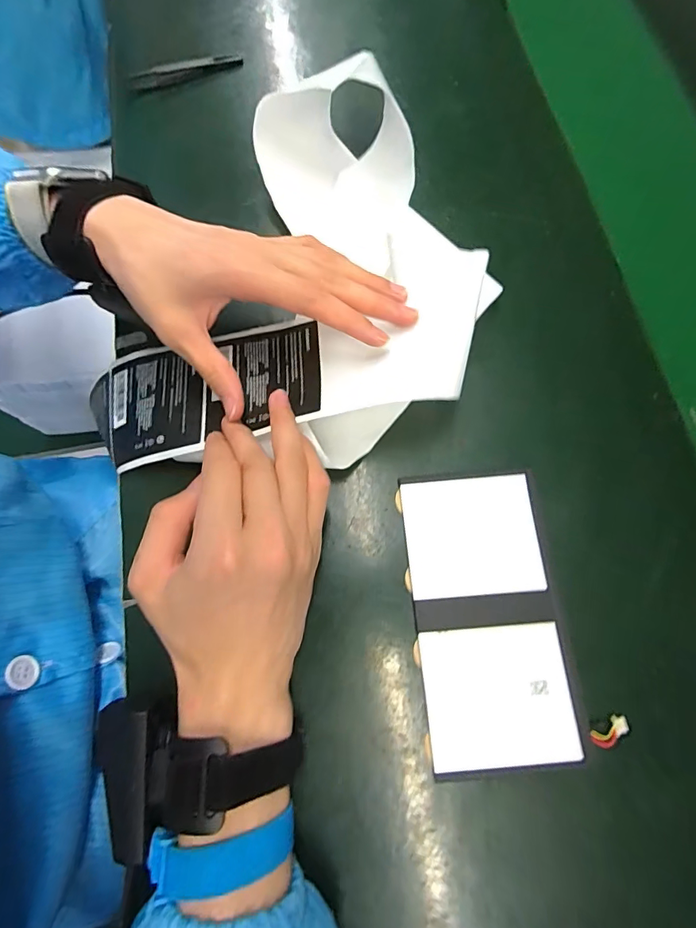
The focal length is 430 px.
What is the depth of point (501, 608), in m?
0.262
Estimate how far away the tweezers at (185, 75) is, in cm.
39.7
